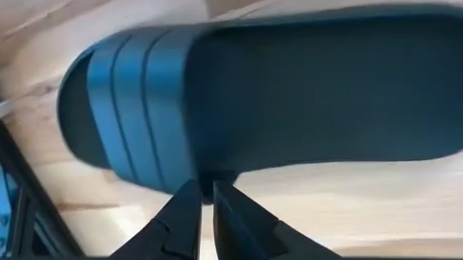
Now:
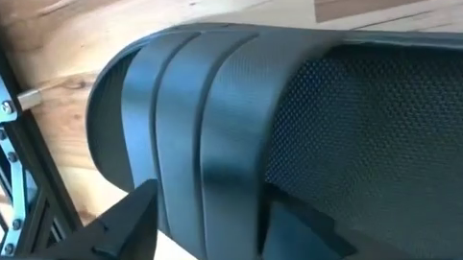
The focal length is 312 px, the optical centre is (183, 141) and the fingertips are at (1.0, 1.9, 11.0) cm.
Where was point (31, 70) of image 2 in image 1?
[0, 84]
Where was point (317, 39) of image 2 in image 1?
[206, 27]
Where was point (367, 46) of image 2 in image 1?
[236, 28]
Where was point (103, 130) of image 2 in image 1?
[74, 121]
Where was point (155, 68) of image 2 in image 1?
[107, 64]
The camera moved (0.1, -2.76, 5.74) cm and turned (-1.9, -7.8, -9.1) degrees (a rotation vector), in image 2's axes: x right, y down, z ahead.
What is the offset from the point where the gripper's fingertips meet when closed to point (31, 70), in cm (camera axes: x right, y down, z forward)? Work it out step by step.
Match in image 1: (0, 84)
Lens distortion: small
Without the rotation = (0, 84) rotated by (1.9, 7.8, 9.1) degrees = (63, 54)
Shift in x = 63 − 31 = 32 px
Pixels from centre = 63 − 183 = -120 px
Depth = (focal length × move right − pixels from centre × move ahead) ÷ shift = (312 × 0.1 − (-120) × 5.74) ÷ 32 = (31.2 − (-688.8)) ÷ 32 = 720 ÷ 32 = 22.5 cm
Right of the camera = (x − centre x) × depth ÷ focal length = (31 − 183) × 22.5 ÷ 312 = -11.0 cm
Down from the camera = (y − centre y) × depth ÷ focal length = (70 − 141) × 22.5 ÷ 312 = -5.1 cm
Offset = (right, down, depth) − fingertips = (-11.0, -5.1, 22.5) − (1.0, 1.9, 11.0) = (-12.0, -7.0, 11.5) cm
Between the fingers? no
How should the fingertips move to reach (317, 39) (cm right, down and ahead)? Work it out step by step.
Match in image 1: (206, 27)
Lens distortion: small
Without the rotation = (206, 27) rotated by (1.9, 7.8, 9.1) degrees = (269, 21)
Shift in x = 269 − 317 = -48 px
Pixels from centre = 269 − 183 = 86 px
Depth = (focal length × move right − pixels from centre × move ahead) ÷ shift = (312 × 0.1 − 86 × 5.74) ÷ (-48) = (31.2 − 493.64) ÷ (-48) = -462.44 ÷ (-48) = 9.6 cm
Right of the camera = (x − centre x) × depth ÷ focal length = (317 − 183) × 9.6 ÷ 312 = 4.1 cm
Down from the camera = (y − centre y) × depth ÷ focal length = (39 − 141) × 9.6 ÷ 312 = -3.1 cm
Offset = (right, down, depth) − fingertips = (4.1, -3.1, 9.6) − (1.0, 1.9, 11.0) = (3.1, -5.0, -1.4) cm
Between the fingers? no
